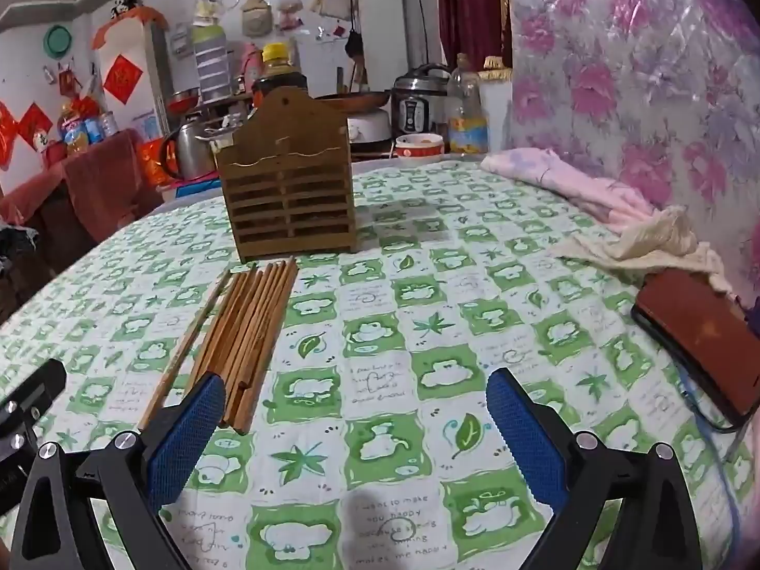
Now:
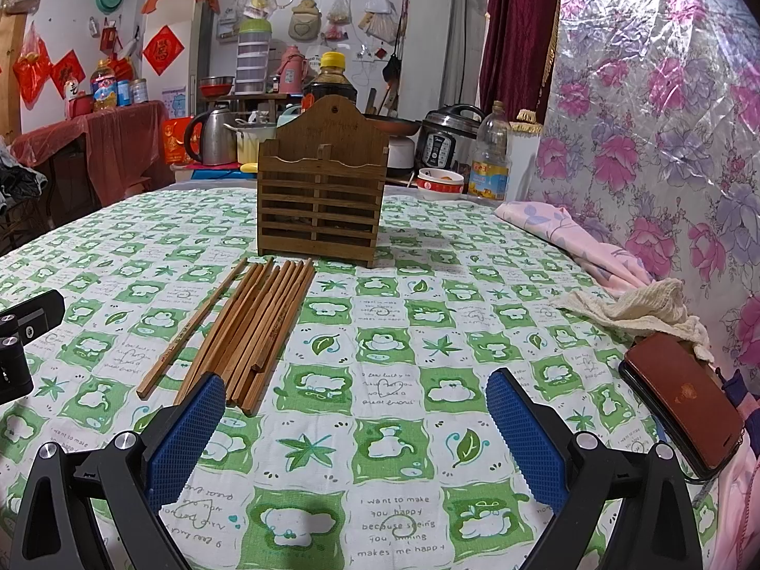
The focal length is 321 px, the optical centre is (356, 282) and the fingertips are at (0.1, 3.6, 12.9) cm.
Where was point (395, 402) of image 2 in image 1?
[387, 396]
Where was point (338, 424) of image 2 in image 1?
[328, 429]
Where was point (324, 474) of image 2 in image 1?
[318, 483]
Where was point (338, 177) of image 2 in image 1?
[301, 169]
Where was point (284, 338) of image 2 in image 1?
[270, 347]
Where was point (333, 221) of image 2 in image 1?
[306, 213]
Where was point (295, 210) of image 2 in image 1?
[266, 211]
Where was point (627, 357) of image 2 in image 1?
[639, 300]
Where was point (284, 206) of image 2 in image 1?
[255, 209]
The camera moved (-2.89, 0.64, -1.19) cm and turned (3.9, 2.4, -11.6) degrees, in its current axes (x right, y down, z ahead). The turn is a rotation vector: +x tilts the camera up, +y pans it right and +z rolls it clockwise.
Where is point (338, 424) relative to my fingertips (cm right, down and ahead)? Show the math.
In image 1: (328, 429)
Lens distortion: small
Corrected for the turn = (328, 429) rotated by (-3.9, -2.4, 11.6) degrees = (281, 447)
Parallax in x = 281 − 338 = -57 px
Pixels from centre = 281 − 356 = -75 px
Depth = (focal length × move right − pixels from centre × move ahead) / parallax = (321 × (-2.89) − (-75) × (-1.19)) / (-57) = (-927.69 − 89.25) / (-57) = -1016.94 / (-57) = 17.8 cm
Right of the camera ≈ -1.1 cm
Down from the camera ≈ 8.5 cm
Offset = (right, down, depth) − fingertips = (-1.1, 8.5, 17.8) − (0.1, 3.6, 12.9) = (-1.2, 4.9, 4.9) cm
Between the fingers? no
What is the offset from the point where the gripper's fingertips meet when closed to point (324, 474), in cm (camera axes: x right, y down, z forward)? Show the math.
In image 1: (318, 483)
Lens distortion: too large to triangulate
Depth by eye ≈ 13.9 cm
Right of the camera ≈ -1.6 cm
Down from the camera ≈ 9.5 cm
Offset = (right, down, depth) − fingertips = (-1.6, 9.5, 13.9) − (0.1, 3.6, 12.9) = (-1.7, 5.9, 1.0) cm
Between the fingers? no
